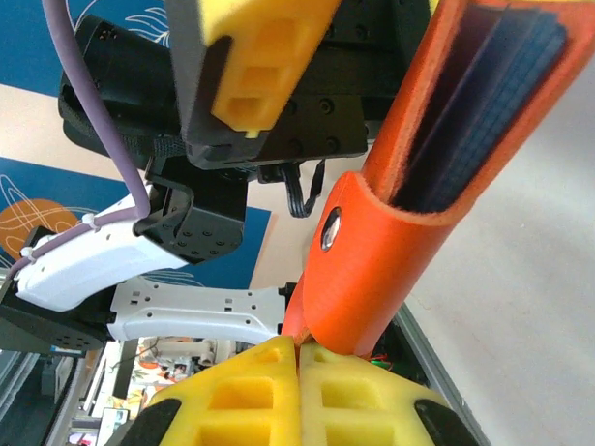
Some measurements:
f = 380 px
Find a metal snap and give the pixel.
(331, 229)
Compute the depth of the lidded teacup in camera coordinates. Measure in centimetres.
Lidded teacup not visible.
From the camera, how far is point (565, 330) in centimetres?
27.9 centimeters.
